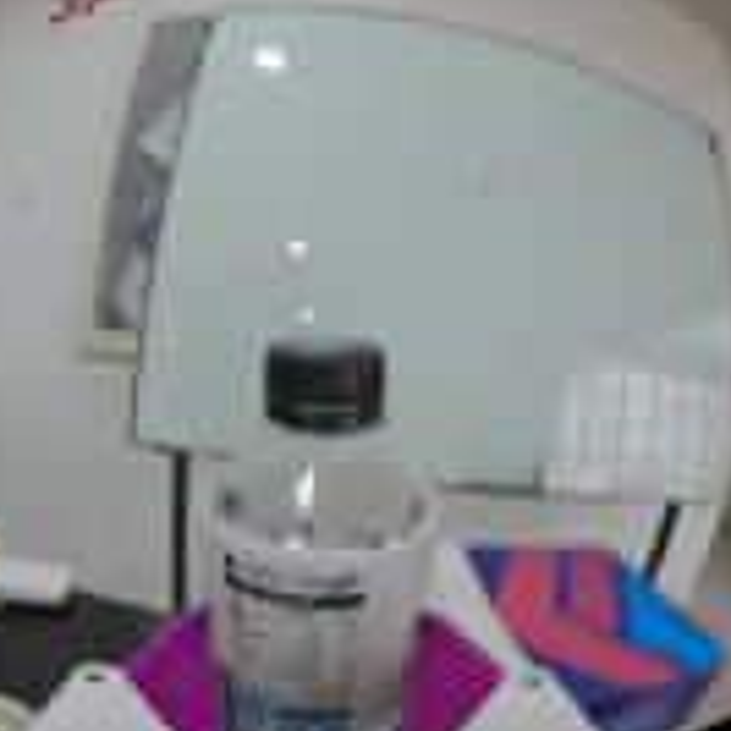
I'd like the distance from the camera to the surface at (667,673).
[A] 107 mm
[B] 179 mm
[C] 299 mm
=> [C]
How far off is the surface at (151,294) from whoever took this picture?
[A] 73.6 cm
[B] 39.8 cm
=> [A]
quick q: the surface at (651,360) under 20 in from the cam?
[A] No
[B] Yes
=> [A]
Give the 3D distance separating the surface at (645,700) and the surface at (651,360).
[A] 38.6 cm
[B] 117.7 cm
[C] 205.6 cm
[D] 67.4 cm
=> [D]
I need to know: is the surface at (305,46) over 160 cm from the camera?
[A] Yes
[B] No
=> [B]
